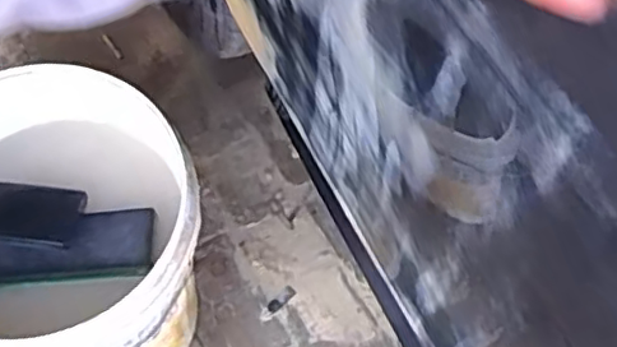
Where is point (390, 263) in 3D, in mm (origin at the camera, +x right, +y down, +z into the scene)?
(67, 73, 618)

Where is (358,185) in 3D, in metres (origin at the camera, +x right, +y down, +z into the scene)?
(0.041, 0.010, 0.621)

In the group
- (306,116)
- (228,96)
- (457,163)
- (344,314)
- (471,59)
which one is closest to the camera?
(471,59)

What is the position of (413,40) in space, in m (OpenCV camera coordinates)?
(0.055, -0.069, 0.393)

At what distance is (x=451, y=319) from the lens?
55.1 cm

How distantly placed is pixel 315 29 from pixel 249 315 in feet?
1.944

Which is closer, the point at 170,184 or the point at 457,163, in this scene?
the point at 457,163

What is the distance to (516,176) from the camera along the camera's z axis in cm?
36.0

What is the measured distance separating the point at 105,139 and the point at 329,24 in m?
0.644

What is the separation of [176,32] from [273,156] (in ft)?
0.958

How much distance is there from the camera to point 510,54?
0.328 m

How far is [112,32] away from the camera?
4.115 ft

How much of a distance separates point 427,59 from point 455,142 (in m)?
0.047

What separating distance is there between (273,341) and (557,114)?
76.4 cm

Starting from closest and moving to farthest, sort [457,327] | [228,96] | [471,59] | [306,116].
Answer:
[471,59] < [457,327] < [306,116] < [228,96]

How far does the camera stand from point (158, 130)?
784mm

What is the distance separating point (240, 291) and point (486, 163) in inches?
28.22

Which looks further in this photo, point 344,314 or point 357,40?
point 344,314

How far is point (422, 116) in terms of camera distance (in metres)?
0.426

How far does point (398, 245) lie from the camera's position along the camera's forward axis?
590mm

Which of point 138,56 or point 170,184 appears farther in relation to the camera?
point 138,56

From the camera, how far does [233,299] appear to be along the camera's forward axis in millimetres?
1047

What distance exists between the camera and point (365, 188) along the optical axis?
0.609 metres
